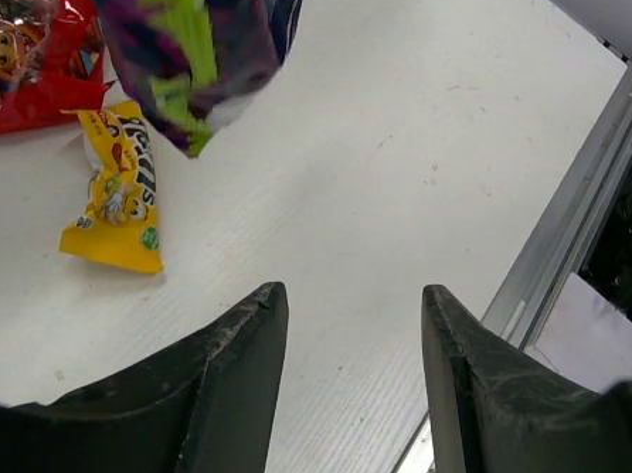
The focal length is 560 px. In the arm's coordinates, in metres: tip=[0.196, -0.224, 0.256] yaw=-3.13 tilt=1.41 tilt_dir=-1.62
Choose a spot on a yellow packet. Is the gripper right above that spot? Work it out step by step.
Yellow packet: pixel (116, 234)
Where the gripper would land: (227, 437)
Offset right in the image ≈ -0.089 m
Offset up in the image ≈ 0.113 m
Image right, in the arm's axes = (cos(yaw), sin(yaw)) = (cos(-3.13), sin(-3.13)) = (-1.000, -0.012)
Image up, in the arm's axes = (-sin(yaw), cos(yaw)) = (0.012, -1.000)
Move = offset right × image right + offset up × image up = -0.089 × (-1.000, -0.012) + 0.113 × (0.012, -1.000) = (0.090, -0.112) m
Target = tip + move = (0.196, -0.224) + (0.090, -0.112) = (0.286, -0.336) m
Length of the move = √(0.090² + (-0.112)²) = 0.144 m
Lined up (within 0.02 m)? 0.144 ≥ 0.02, so no
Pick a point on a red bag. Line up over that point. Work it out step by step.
Red bag: pixel (16, 37)
Where the gripper would land: (227, 437)
Offset right in the image ≈ -0.176 m
Offset up in the image ≈ 0.232 m
Image right, in the arm's axes = (cos(yaw), sin(yaw)) = (cos(-3.13), sin(-3.13)) = (-1.000, -0.012)
Image up, in the arm's axes = (-sin(yaw), cos(yaw)) = (0.012, -1.000)
Move = offset right × image right + offset up × image up = -0.176 × (-1.000, -0.012) + 0.232 × (0.012, -1.000) = (0.179, -0.230) m
Target = tip + move = (0.196, -0.224) + (0.179, -0.230) = (0.375, -0.454) m
Length of the move = √(0.179² + (-0.230)²) = 0.291 m
Lined up before the move (within 0.02 m)? 0.291 ≥ 0.02, so no
